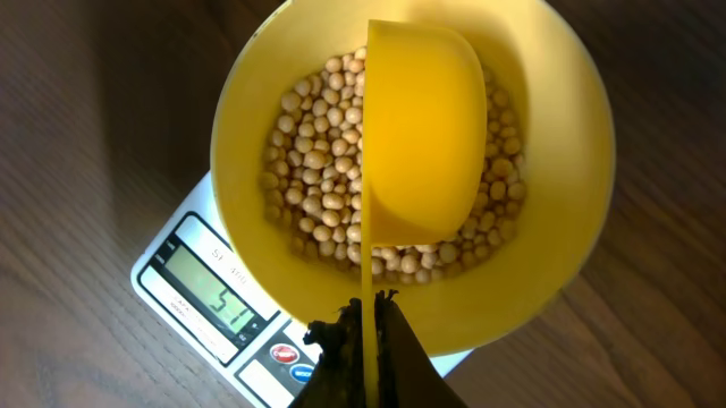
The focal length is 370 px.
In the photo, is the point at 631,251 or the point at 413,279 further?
the point at 631,251

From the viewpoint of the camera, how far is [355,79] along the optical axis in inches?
5.61

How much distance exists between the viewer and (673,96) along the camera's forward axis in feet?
0.582

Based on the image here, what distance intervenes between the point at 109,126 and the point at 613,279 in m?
0.280

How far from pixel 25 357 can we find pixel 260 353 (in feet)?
0.501

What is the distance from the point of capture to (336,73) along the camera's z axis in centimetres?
14.2

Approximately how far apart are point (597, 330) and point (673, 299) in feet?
0.131

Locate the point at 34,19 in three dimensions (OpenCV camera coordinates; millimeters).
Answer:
(-177, -99, 199)

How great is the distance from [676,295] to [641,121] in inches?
3.55

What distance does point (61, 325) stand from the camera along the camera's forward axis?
216 millimetres

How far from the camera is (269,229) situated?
141mm

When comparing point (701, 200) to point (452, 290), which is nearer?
point (452, 290)

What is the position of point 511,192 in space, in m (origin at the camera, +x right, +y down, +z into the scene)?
(0.059, -0.004, 0.143)

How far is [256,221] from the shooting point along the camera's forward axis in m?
0.137

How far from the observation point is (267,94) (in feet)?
0.434

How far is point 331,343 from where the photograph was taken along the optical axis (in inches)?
2.99

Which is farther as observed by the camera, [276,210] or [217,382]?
[217,382]
